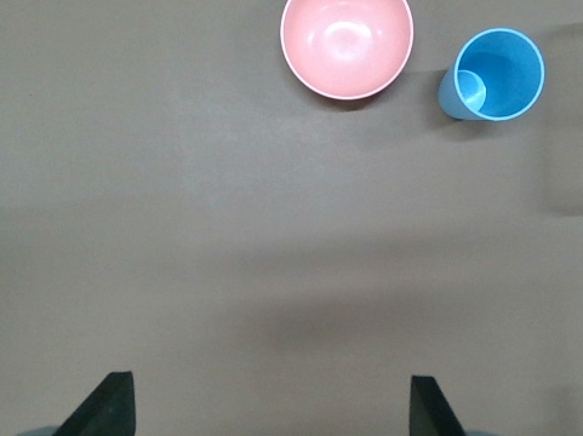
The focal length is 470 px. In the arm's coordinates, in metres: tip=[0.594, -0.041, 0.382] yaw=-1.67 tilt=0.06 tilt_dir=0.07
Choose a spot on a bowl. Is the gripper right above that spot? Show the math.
Bowl: pixel (346, 24)
Where the gripper would land: (298, 249)
Gap right in the image ~ 0.054 m
Gap up in the image ~ 0.248 m
Image right, in the arm's axes = (cos(yaw), sin(yaw)) = (cos(-1.67), sin(-1.67)) = (-0.099, -0.995)
Image up, in the arm's axes = (-sin(yaw), cos(yaw)) = (0.995, -0.099)
Move = gap right * image right + gap up * image up = 0.054 * (-0.099, -0.995) + 0.248 * (0.995, -0.099) = (0.241, -0.078) m
Target = tip + move = (0.594, -0.041) + (0.241, -0.078) = (0.835, -0.119) m
Length of the move = sqrt(0.241**2 + (-0.078)**2) = 0.253 m
Lined up (within 0.02 m)? 0.253 >= 0.02, so no
